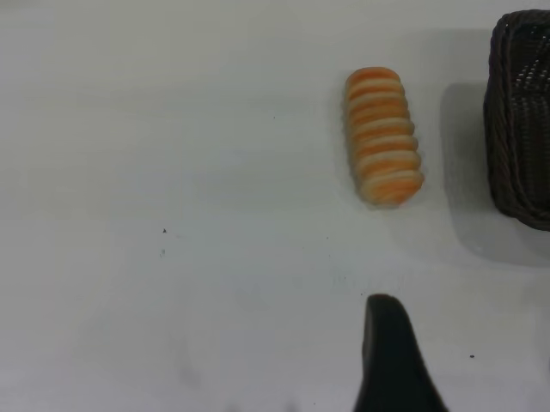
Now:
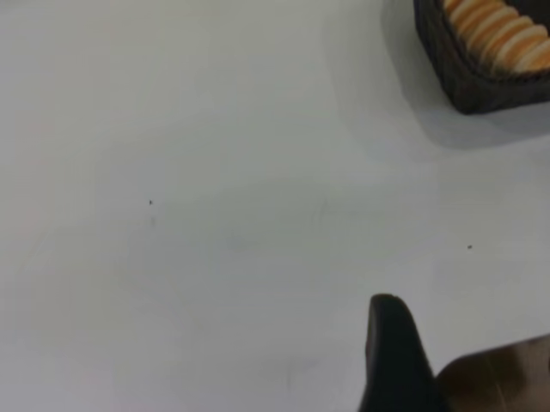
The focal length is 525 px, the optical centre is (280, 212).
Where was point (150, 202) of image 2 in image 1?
[164, 230]
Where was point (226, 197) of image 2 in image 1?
[241, 244]
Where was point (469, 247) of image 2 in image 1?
[471, 356]
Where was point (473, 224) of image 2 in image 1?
[480, 333]
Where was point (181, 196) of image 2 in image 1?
[196, 232]
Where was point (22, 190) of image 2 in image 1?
[40, 187]
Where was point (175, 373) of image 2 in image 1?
out of view
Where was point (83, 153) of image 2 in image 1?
[109, 163]
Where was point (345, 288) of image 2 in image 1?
[338, 368]
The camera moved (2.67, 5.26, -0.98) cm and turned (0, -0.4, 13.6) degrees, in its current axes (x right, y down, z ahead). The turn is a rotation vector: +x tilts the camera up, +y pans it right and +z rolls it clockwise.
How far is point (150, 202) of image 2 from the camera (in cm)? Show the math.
Match in image 1: (164, 230)
Lens distortion: small
With the camera's turn undone = (164, 230) rotated by (0, 0.4, -13.6) degrees = (175, 256)
Parallax in y = 256 − 202 = 54 px
Pixels from centre = 256 − 212 = 44 px
Depth = (focal length × move down − pixels from centre × move ahead) / parallax = (525 × 5.26 − 44 × (-0.98)) / 54 = (2761.5 − (-43.12)) / 54 = 2804.62 / 54 = 51.9 cm
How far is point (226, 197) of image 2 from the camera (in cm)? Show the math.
Match in image 1: (241, 244)
Lens distortion: small
With the camera's turn undone = (241, 244) rotated by (0, 0.4, -13.6) degrees = (253, 252)
Parallax in y = 252 − 197 = 55 px
Pixels from centre = 252 − 212 = 40 px
Depth = (focal length × move down − pixels from centre × move ahead) / parallax = (525 × 5.26 − 40 × (-0.98)) / 55 = (2761.5 − (-39.2)) / 55 = 2800.7 / 55 = 50.9 cm
